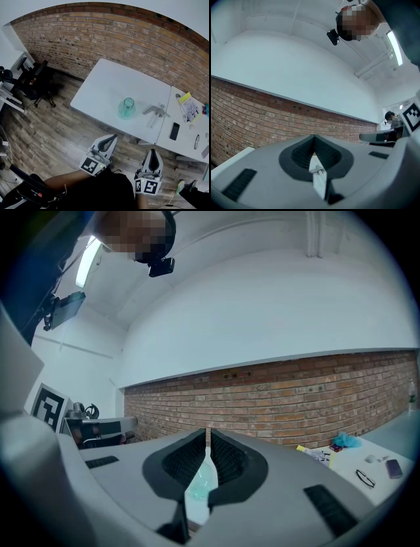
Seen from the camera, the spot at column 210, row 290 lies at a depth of 886 millimeters.
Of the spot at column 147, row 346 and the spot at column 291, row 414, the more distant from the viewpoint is the spot at column 147, row 346.
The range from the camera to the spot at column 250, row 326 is 638 millimeters.
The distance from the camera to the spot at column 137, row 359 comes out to 1388 millimeters.
